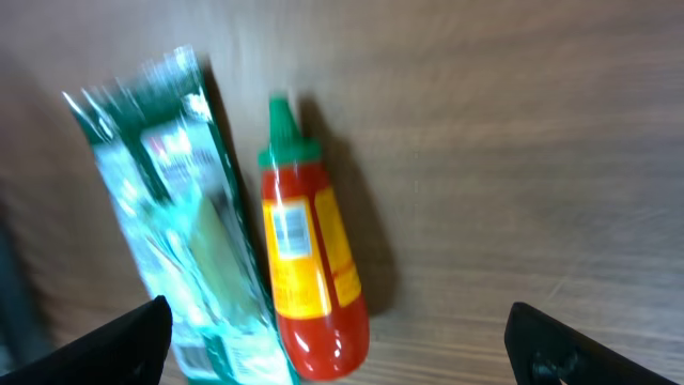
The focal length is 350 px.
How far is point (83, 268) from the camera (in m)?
0.37
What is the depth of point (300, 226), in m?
0.21
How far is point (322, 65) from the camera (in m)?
0.22
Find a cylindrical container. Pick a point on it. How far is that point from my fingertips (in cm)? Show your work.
Where the fingertips would meet: at (337, 318), depth ≈ 9.5 cm
Cylindrical container: at (322, 313), depth ≈ 21.1 cm
Ahead = object depth − fingertip depth = 21.1 − 9.5 = 11.6 cm
Right of the fingertips ≈ -1.0 cm
Down from the fingertips ≈ 4.0 cm
Distance = √(ahead² + right² + down²) = √(11.6² + (-1.0)² + 4.0²) = 12.3 cm
